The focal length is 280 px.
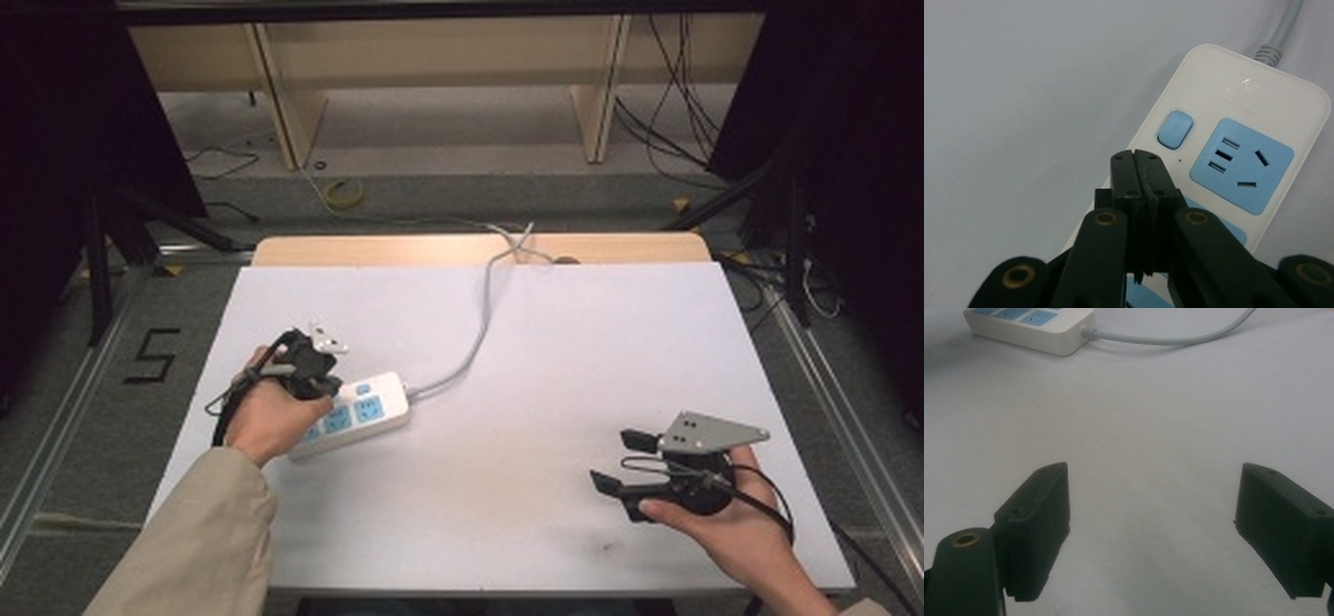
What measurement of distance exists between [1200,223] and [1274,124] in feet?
0.278

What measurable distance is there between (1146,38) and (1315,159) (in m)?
0.123

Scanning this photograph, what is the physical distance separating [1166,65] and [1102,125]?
0.056 meters

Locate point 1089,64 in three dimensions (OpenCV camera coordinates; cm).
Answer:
(-2.7, -6.1, 18.9)

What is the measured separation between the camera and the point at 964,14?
0.220 metres

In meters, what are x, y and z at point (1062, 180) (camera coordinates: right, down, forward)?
(-0.041, 0.016, 0.170)

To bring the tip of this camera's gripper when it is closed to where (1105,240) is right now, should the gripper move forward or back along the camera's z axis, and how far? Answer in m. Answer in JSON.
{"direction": "back", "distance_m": 0.052}

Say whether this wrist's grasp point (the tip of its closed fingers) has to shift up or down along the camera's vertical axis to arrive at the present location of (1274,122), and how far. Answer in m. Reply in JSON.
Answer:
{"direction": "up", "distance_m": 0.022}

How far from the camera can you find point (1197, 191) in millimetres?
128

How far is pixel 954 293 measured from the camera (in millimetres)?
161

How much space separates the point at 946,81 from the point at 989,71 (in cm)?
3.8

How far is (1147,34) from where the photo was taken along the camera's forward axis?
0.189m

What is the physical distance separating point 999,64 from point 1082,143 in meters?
0.093

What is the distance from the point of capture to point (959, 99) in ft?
0.648

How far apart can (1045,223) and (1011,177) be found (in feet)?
0.126

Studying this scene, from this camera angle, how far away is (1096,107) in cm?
18.0

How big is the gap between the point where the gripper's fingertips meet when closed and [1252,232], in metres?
0.057

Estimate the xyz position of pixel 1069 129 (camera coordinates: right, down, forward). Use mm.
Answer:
(-39, -16, 178)

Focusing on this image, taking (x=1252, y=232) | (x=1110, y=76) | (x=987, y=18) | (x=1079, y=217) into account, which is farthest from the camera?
(x=987, y=18)

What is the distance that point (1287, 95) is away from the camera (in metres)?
0.135

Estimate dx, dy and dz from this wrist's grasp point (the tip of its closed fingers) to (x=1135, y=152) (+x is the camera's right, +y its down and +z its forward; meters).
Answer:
(0.001, -0.008, 0.006)

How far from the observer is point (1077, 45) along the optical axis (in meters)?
0.195

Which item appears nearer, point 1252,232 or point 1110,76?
point 1252,232

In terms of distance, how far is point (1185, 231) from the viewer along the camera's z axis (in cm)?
6.7

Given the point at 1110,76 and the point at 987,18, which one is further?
the point at 987,18

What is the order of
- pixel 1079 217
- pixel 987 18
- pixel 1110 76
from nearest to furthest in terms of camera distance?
1. pixel 1079 217
2. pixel 1110 76
3. pixel 987 18
